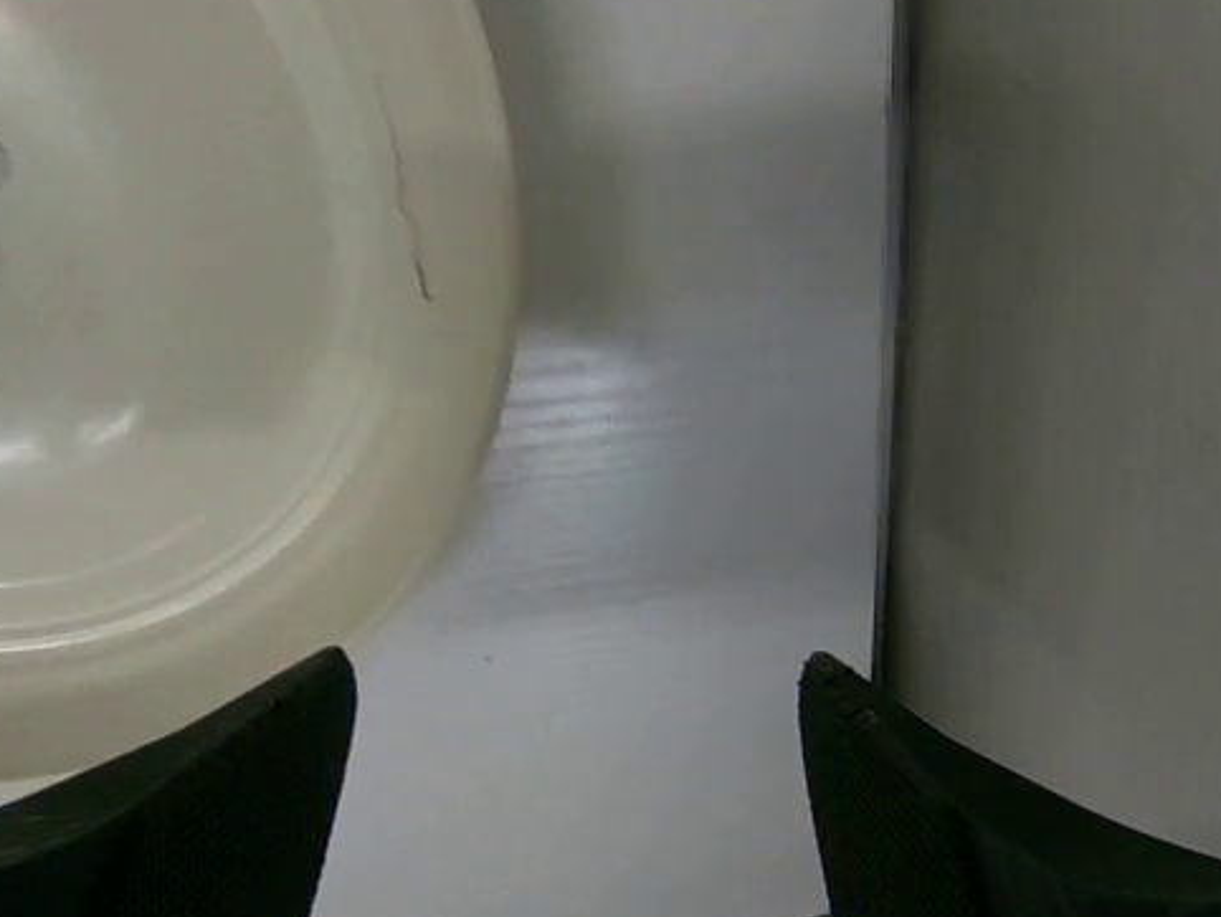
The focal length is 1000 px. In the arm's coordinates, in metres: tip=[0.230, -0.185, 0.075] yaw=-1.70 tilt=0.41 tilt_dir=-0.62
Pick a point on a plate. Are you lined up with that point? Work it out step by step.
Plate: at (84, 373)
Where the gripper would land: (525, 486)
Error right in the image ≈ -0.077 m
Error up in the image ≈ 0.030 m
Image right, in the arm's axes = (cos(yaw), sin(yaw)) = (cos(-1.70), sin(-1.70)) = (-0.129, -0.992)
Image up, in the arm's axes = (-sin(yaw), cos(yaw)) = (0.992, -0.129)
Move = error right × image right + error up × image up = -0.077 × (-0.129, -0.992) + 0.030 × (0.992, -0.129) = (0.040, 0.073) m
Target = tip + move = (0.230, -0.185) + (0.040, 0.073) = (0.270, -0.112) m
Distance to move = √(0.040² + 0.073²) = 0.083 m
Lined up (within 0.02 m)? 0.083 ≥ 0.02, so no
